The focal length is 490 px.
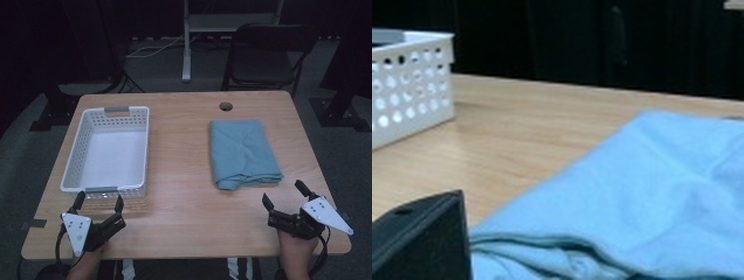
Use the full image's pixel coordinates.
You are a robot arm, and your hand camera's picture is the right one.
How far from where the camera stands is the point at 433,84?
49.8 centimetres

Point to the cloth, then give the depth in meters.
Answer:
(706, 236), 0.210 meters

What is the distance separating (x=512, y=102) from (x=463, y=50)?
1.212m

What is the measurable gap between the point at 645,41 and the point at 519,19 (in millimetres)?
624

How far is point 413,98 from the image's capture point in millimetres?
478

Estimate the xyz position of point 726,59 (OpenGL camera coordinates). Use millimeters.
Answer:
(759, 363, -2144)

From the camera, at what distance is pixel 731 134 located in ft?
1.061

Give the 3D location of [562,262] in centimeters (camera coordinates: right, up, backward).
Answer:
(0.2, -5.1, -20.4)

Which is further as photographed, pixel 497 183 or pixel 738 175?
pixel 497 183

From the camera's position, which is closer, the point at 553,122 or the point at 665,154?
the point at 665,154

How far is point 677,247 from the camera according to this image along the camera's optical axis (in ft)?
0.672

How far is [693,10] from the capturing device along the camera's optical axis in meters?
2.170

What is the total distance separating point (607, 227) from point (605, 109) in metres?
0.315

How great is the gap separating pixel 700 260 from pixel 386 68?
341mm

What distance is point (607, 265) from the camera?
204mm

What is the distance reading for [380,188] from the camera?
1.228 ft

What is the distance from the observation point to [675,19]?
2.229 m
